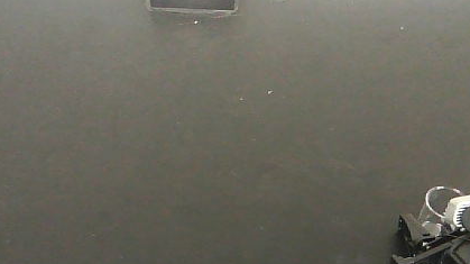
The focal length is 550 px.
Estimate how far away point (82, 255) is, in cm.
62.3
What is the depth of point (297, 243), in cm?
63.8
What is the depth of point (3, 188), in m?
0.697
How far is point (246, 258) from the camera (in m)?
0.628
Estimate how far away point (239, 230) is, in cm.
65.2
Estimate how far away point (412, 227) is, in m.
0.615
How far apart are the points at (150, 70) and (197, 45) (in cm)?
10.0
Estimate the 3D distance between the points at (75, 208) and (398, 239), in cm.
38.5
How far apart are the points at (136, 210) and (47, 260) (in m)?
0.117
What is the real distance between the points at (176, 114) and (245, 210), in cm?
20.5
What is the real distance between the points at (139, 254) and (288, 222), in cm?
17.8
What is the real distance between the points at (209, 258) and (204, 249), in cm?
1.4
